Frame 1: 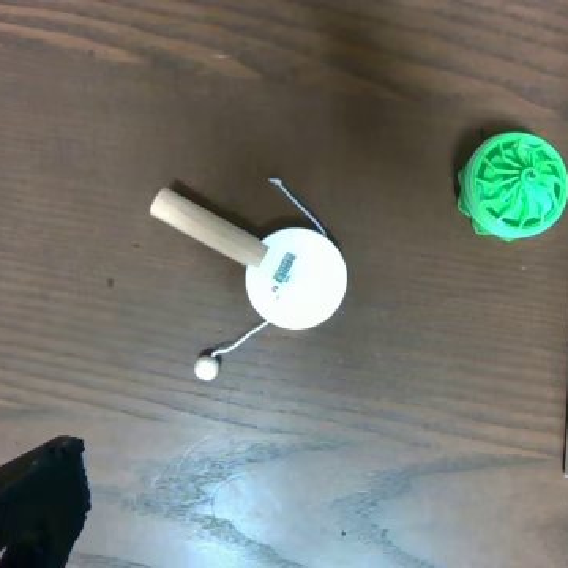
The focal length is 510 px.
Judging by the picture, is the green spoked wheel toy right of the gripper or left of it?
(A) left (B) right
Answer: B
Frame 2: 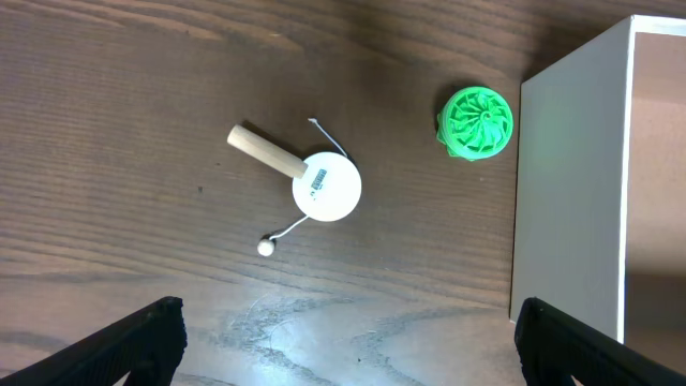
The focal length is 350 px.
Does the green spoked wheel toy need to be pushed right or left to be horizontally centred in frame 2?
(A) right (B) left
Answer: B
